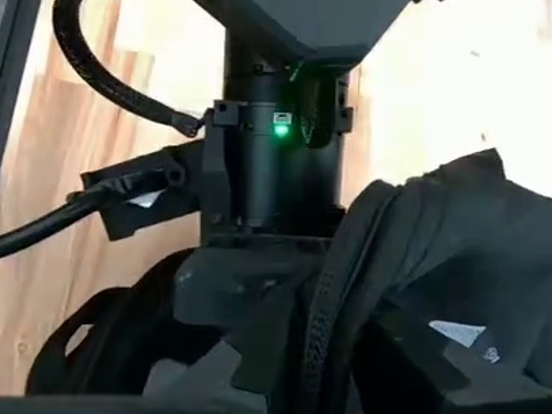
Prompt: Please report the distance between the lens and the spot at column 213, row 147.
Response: approximately 16.0 centimeters

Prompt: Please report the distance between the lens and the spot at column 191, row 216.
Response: approximately 31.6 centimeters

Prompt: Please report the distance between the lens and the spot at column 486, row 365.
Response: approximately 6.4 centimeters

